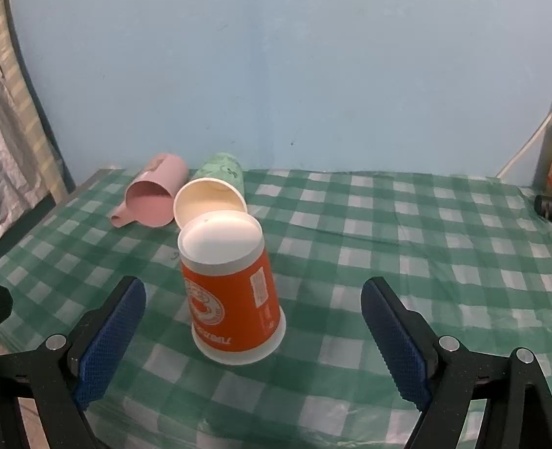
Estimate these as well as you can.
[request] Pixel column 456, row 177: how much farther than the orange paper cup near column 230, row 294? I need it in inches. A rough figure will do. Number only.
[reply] 10
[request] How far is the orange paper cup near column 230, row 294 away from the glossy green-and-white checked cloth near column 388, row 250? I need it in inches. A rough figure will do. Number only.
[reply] 9
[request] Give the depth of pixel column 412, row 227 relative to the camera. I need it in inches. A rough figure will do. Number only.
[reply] 15
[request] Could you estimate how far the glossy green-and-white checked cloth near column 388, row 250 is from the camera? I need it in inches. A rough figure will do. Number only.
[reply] 13
